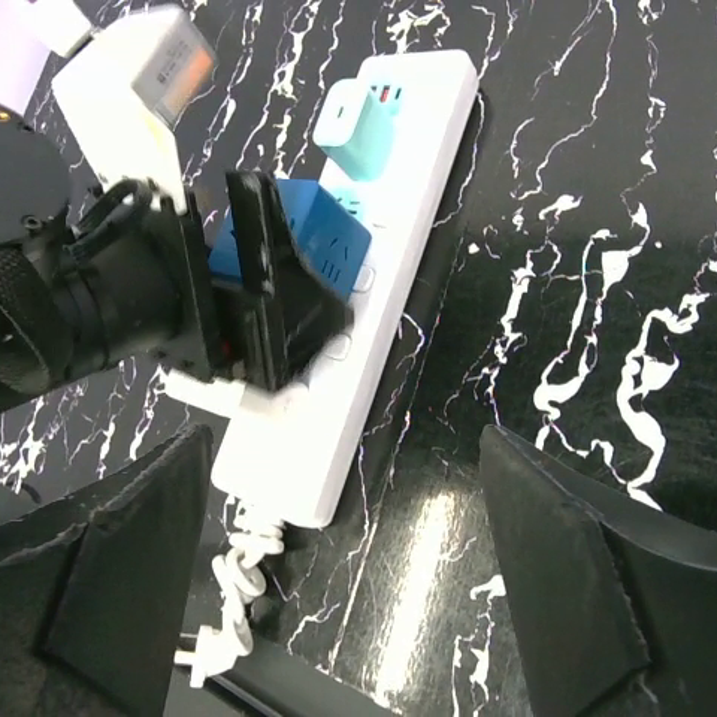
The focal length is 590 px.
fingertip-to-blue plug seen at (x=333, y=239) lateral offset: Left by 0.7 centimeters
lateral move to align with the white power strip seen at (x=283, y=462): Left by 3.7 centimeters
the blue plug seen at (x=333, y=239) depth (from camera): 32.2 centimeters
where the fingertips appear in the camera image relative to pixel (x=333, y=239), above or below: Below
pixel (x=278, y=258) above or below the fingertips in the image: Above
